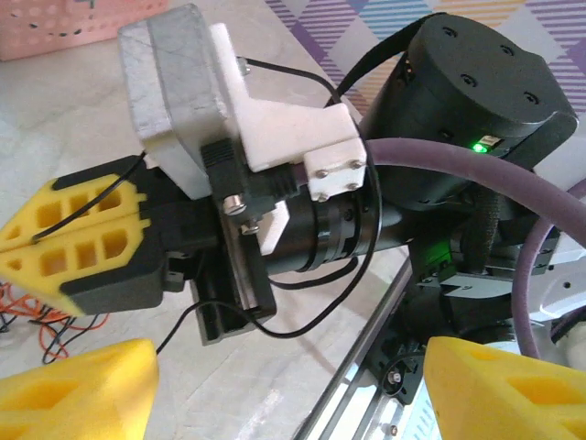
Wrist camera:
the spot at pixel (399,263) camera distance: 49.7 cm
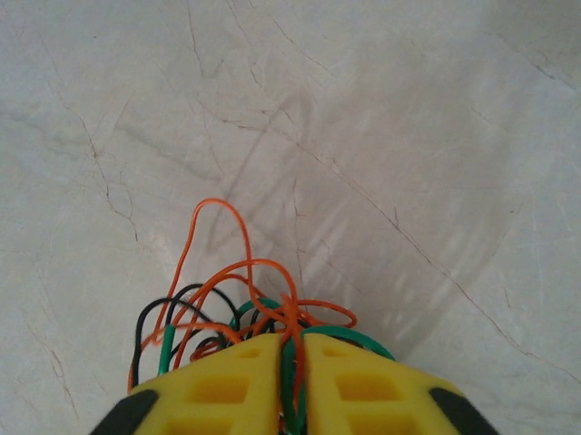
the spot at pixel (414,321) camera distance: 12.9 cm
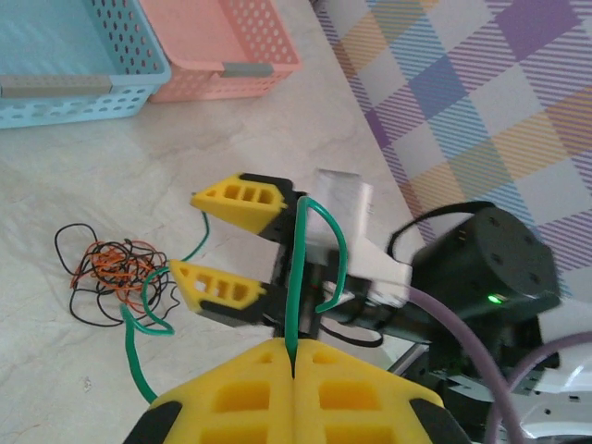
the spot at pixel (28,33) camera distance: 36.3 cm
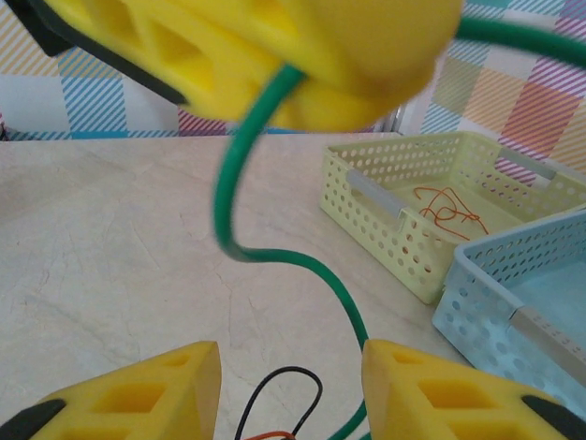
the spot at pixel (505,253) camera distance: 33.7 cm
